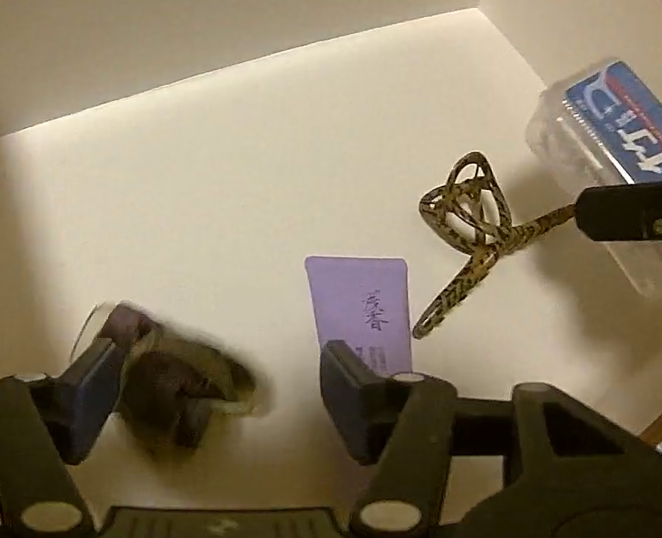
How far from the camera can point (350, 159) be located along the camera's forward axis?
279 mm

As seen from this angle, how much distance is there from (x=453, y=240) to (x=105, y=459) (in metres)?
0.176

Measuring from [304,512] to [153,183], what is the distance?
215 mm

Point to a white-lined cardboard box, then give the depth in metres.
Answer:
[201, 182], 0.258 metres

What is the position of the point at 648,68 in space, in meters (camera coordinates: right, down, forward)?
(0.170, -0.096, 0.256)

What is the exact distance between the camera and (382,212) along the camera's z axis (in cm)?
26.9

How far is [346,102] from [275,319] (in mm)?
125

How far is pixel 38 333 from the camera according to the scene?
21.3cm

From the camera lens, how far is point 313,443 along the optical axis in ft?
0.714

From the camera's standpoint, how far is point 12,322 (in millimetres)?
212

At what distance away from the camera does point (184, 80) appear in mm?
281

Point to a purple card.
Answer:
(361, 311)

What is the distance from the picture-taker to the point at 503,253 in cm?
26.8

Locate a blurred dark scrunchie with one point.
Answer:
(178,401)

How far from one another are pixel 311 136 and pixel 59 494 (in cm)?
23.8

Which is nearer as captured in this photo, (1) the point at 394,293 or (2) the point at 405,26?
(1) the point at 394,293

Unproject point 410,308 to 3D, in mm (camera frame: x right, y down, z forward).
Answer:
(35, 17, 249)

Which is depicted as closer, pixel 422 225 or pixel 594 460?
pixel 594 460

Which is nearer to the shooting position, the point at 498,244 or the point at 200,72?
the point at 498,244

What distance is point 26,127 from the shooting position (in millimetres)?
252
